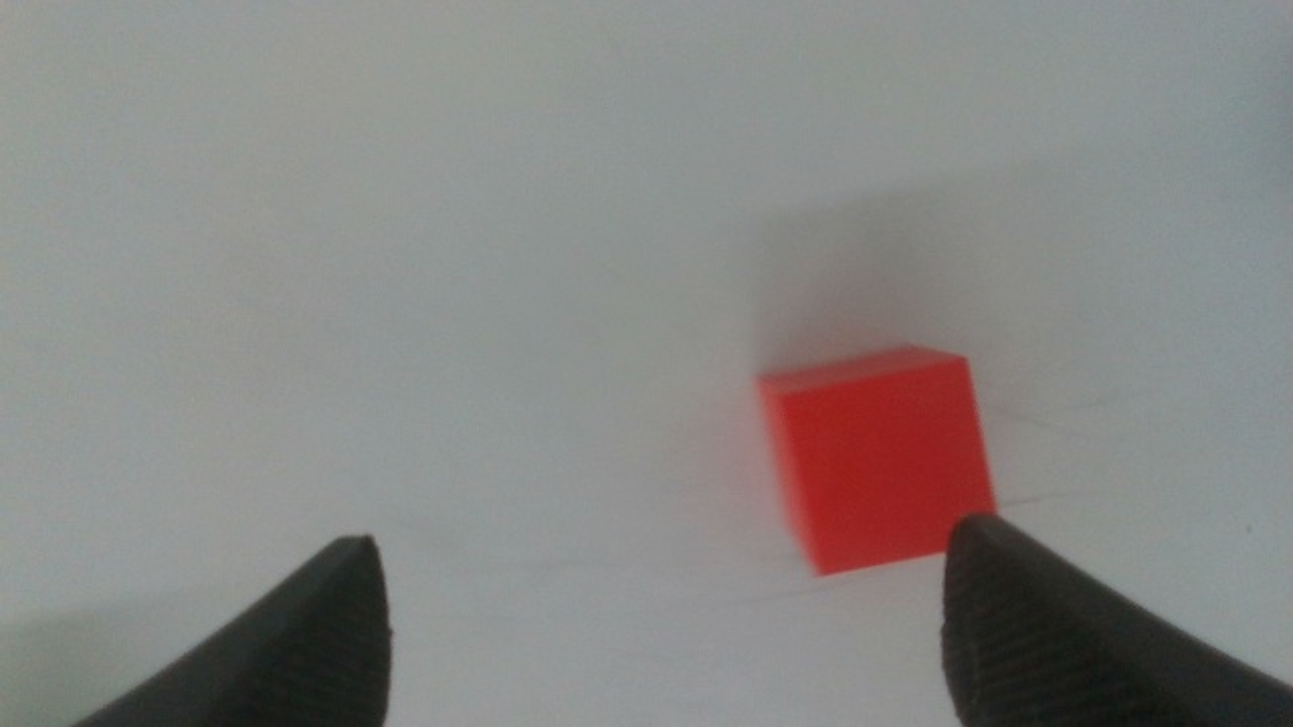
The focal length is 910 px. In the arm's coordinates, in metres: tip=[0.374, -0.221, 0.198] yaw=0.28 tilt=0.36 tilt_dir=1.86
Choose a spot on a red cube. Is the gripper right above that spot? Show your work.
Red cube: at (873, 417)
Where the gripper would land: (669, 446)
Error right in the picture: about 0.051 m
Error up in the picture: about 0.011 m
Picture right, in the arm's axes = (cos(yaw), sin(yaw)) = (cos(0.28), sin(0.28)) = (0.961, 0.276)
Picture up, in the arm's axes = (-sin(yaw), cos(yaw)) = (-0.276, 0.961)
Move = error right * picture right + error up * picture up = 0.051 * (0.961, 0.276) + 0.011 * (-0.276, 0.961) = (0.046, 0.025) m
New position = tip + move = (0.374, -0.221) + (0.046, 0.025) = (0.420, -0.196) m
Distance to move = sqrt(0.046^2 + 0.025^2) = 0.052 m
Lined up (within 0.02 m)? 0.052 >= 0.02, so no
